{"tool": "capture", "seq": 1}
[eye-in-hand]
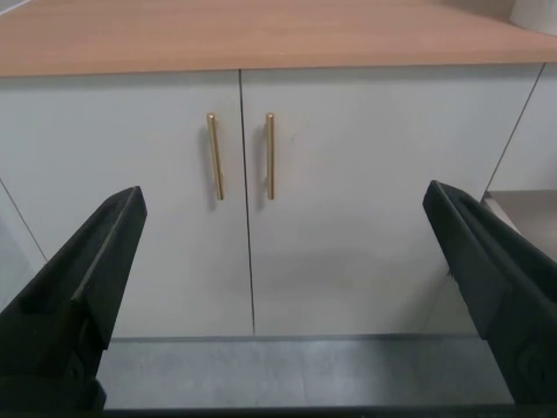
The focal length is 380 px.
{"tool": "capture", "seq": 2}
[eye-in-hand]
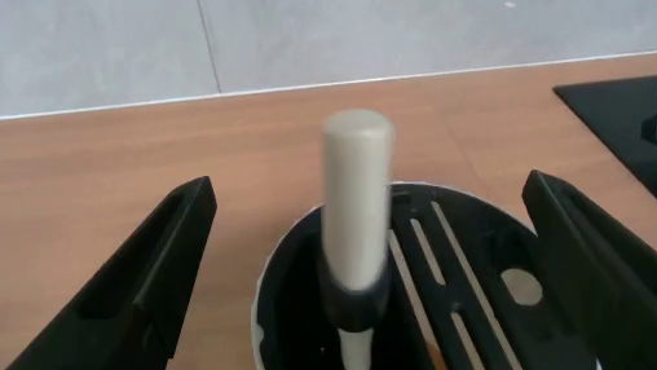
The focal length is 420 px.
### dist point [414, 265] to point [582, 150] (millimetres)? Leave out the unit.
517

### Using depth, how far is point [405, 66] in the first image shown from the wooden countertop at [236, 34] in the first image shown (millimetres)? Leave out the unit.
249

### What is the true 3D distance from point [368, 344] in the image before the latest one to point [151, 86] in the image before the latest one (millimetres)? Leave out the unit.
898

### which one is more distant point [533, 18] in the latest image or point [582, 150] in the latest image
point [533, 18] in the latest image

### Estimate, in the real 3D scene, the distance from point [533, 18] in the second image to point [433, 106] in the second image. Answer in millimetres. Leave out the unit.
245

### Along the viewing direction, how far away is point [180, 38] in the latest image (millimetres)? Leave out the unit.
621

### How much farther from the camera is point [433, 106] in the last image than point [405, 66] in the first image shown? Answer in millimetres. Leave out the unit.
144

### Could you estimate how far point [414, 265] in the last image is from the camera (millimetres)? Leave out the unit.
190

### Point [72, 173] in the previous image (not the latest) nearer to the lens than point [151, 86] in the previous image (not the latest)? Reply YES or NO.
NO

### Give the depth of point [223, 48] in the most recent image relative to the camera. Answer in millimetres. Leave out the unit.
644

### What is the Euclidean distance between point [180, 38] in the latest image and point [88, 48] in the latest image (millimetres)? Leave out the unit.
127

